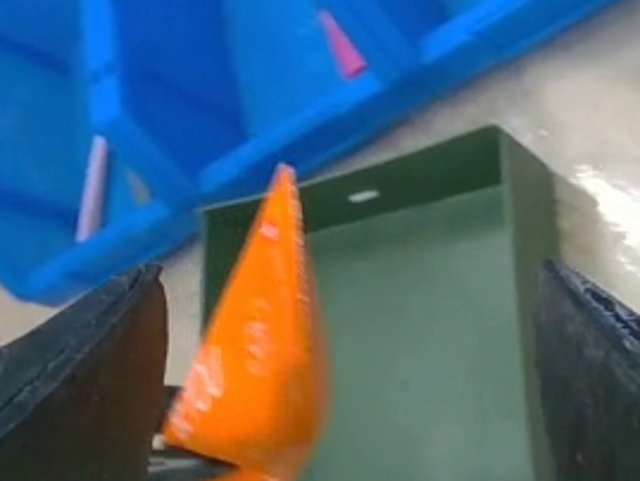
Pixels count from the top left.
Depth comparison between point 531,275 and point 58,139: which is farther?
Answer:
Point 58,139.
Depth comparison between point 24,220 and point 536,120: which is farther?
Answer:
Point 24,220.
Depth comparison between point 324,79 and point 500,415: which is farther?
Answer:
Point 324,79.
What's the z-distance of point 117,313 from the camera?
Answer:
About 0.118m.
Tell me how far it is between point 58,139 and point 500,415.
Answer:
About 0.391m.
Determine the distance from point 24,220 to point 531,275.
Answer:
About 0.361m.
